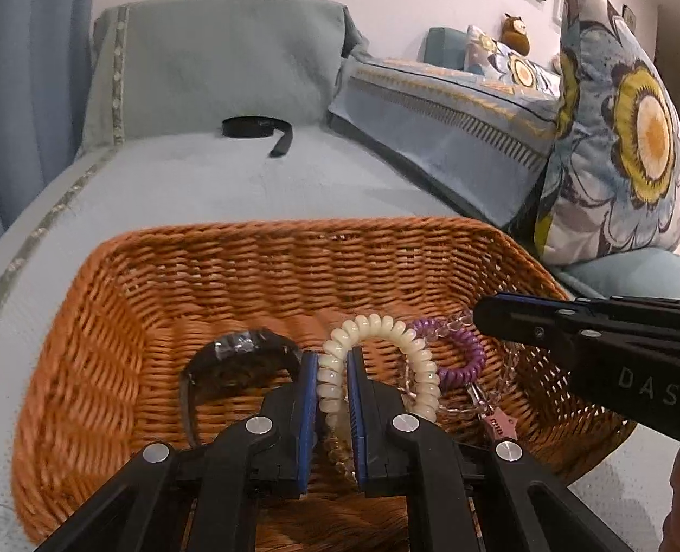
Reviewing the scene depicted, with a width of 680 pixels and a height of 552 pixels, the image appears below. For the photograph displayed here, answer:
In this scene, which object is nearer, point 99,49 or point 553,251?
point 553,251

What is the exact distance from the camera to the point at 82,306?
5.24 inches

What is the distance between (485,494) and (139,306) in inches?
8.18

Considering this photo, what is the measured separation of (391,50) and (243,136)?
0.763 m

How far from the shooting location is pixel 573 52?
10.00 inches

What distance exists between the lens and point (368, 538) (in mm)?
90

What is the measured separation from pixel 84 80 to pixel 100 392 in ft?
3.448

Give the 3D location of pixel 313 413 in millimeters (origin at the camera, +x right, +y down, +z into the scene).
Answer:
(-7, 39, 88)

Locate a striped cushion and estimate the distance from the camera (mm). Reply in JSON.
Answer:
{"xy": [443, 115], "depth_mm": 538}

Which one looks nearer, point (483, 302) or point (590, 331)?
point (590, 331)

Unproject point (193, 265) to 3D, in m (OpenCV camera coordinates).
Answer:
(-0.093, -0.007, 0.199)

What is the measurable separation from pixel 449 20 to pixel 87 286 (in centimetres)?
152.6

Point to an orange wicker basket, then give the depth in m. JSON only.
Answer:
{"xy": [237, 266], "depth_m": 0.207}

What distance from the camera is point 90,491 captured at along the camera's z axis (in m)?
0.085

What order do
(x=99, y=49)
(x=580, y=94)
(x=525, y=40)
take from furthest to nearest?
(x=525, y=40), (x=99, y=49), (x=580, y=94)

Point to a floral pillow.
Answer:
(627, 136)

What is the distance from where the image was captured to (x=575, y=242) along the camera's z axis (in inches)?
12.49

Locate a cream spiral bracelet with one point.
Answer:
(389, 334)

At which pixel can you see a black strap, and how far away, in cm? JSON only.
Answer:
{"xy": [256, 128], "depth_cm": 77.2}

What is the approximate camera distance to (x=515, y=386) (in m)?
0.186

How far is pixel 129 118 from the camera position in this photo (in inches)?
28.15

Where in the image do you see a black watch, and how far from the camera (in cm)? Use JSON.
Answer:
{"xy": [237, 358], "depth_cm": 13.0}

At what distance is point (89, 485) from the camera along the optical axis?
8.7 cm
